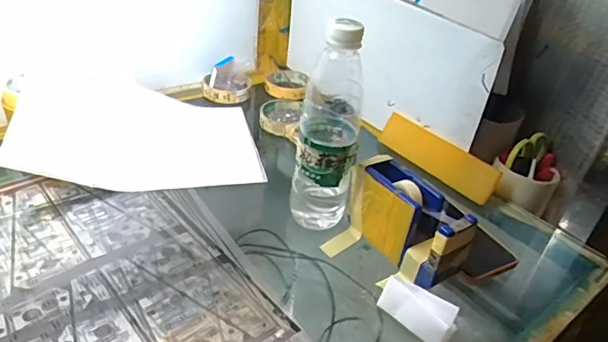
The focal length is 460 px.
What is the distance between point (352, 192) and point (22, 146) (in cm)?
37.5

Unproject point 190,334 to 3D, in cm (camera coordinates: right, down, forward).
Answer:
(-9.7, 14.0, 39.2)

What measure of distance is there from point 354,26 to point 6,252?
15.73 inches

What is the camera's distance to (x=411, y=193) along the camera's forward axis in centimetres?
46.7

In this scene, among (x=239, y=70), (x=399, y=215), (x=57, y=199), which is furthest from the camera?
(x=239, y=70)

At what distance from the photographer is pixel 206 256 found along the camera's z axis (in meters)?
0.473

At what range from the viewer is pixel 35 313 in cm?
39.4

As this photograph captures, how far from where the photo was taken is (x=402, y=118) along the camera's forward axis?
0.704 m

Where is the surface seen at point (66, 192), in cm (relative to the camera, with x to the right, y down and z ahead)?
(-27.7, 2.6, 53.6)

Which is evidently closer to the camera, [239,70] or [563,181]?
[563,181]

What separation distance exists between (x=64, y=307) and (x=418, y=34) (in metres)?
0.521

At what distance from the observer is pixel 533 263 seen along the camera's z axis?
608 millimetres

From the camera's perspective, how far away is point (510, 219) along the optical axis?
0.604 meters

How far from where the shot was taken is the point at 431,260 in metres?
0.442

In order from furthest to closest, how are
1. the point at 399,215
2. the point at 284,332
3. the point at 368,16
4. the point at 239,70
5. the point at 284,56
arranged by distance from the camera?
the point at 284,56
the point at 239,70
the point at 368,16
the point at 399,215
the point at 284,332

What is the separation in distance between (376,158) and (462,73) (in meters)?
0.171

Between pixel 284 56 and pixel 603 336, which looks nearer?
pixel 284 56

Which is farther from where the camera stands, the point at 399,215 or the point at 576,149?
the point at 576,149

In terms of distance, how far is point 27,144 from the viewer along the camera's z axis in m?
0.522

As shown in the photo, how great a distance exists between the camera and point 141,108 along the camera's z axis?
0.666 m

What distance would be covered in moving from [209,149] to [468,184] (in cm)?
35.7

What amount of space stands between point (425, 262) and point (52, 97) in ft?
1.605

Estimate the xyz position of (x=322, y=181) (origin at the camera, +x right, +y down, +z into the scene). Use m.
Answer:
(0.020, 0.011, 0.484)
